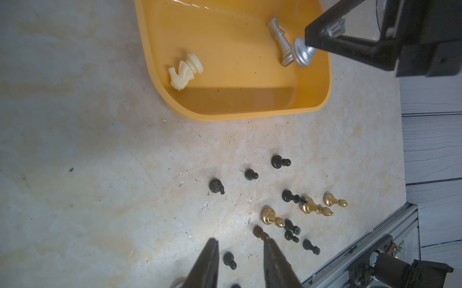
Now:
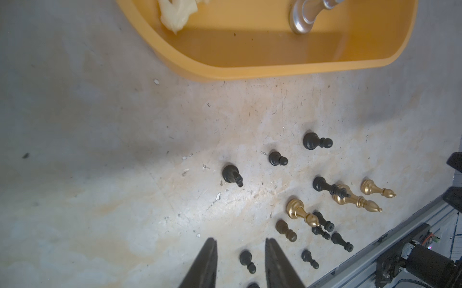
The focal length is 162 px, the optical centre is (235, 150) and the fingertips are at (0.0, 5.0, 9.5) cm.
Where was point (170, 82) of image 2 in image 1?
[173, 121]
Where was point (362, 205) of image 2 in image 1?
[320, 211]
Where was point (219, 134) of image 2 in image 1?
[207, 156]
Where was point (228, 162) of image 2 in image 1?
[213, 177]
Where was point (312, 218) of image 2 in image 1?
[280, 220]
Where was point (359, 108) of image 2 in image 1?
[313, 137]
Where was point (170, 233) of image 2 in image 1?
[167, 234]
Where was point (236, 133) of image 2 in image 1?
[219, 155]
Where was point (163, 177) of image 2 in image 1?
[164, 188]
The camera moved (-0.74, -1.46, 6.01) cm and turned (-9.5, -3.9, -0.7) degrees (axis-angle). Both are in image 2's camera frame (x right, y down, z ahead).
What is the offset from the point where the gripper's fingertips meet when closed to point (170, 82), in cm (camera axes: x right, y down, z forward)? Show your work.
In image 1: (173, 121)
Lens distortion: small, but non-square pixels can throw off triangulation
Depth ≈ 13.6 cm
Right of the camera ≈ -5.5 cm
Down from the camera ≈ -5.4 cm
Offset = (right, down, depth) - fingertips = (-5.5, -5.4, 13.6) - (0.0, 5.0, 9.5) = (-5.5, -10.4, 4.1) cm
Is that point where the fingertips would close? no
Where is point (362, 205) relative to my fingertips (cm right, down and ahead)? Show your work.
In image 1: (320, 211)
Lens distortion: small
Corrected for the turn = (320, 211) rotated by (9.5, 3.9, 0.7) degrees = (329, 185)
Parallax in x = 329 - 362 = -33 px
Pixels from centre = 329 - 235 = 94 px
Depth = (focal length · move right - pixels from centre · move ahead) / parallax = (162 · (-0.74) - 94 · 6.01) / (-33) = (-119.88 - 564.94) / (-33) = -684.82 / (-33) = 20.8 cm
Right of the camera ≈ 16.4 cm
Down from the camera ≈ 6.6 cm
Offset = (right, down, depth) - fingertips = (16.4, 6.6, 20.8) - (0.0, 5.0, 9.5) = (16.4, 1.6, 11.3) cm
Is that point where the fingertips would close? no
